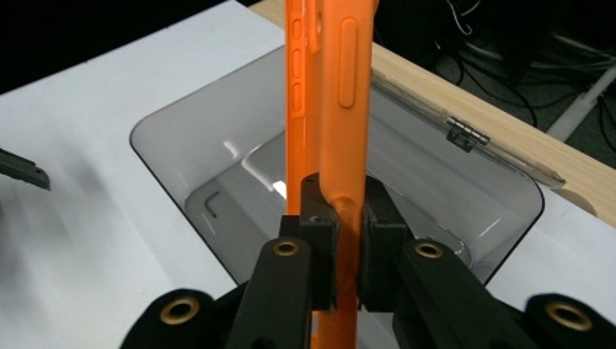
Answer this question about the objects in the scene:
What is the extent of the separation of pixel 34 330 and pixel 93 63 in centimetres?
35.4

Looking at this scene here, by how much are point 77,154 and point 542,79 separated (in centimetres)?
188.6

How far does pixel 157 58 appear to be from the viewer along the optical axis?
0.441 metres

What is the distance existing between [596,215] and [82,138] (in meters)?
0.541

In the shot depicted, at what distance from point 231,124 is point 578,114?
161.4 centimetres

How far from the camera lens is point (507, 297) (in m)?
0.244

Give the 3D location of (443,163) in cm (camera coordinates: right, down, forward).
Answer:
(13.8, -1.1, 32.0)

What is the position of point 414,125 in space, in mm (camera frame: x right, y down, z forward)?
(119, -54, 352)

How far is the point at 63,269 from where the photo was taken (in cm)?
26.6

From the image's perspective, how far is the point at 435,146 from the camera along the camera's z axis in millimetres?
334

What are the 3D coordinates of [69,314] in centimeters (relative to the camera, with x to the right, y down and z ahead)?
(-18.7, 11.0, 24.5)

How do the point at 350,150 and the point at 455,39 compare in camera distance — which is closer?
the point at 350,150

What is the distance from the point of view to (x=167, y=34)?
0.480 m

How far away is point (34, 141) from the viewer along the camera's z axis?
0.355 meters

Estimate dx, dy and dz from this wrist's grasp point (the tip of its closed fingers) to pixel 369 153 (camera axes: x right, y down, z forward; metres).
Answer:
(0.056, -0.028, 0.218)

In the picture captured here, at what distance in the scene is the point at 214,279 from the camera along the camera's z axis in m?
0.258

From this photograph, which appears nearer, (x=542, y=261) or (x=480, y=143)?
(x=480, y=143)

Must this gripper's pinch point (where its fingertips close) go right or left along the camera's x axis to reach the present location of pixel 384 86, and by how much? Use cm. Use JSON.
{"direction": "right", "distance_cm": 5.2}

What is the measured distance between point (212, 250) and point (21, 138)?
0.281 meters

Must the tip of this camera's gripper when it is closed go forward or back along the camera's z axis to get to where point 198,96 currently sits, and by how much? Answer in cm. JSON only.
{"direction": "forward", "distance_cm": 13.9}

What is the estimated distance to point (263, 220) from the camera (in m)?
0.287

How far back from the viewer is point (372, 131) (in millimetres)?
349

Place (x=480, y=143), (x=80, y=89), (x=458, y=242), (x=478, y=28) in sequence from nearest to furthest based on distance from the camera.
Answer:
(x=480, y=143)
(x=458, y=242)
(x=80, y=89)
(x=478, y=28)

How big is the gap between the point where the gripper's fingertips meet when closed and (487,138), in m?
0.149

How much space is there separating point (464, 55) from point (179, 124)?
5.836ft

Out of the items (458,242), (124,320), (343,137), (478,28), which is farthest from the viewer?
(478,28)

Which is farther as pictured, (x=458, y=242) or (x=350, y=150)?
(x=458, y=242)
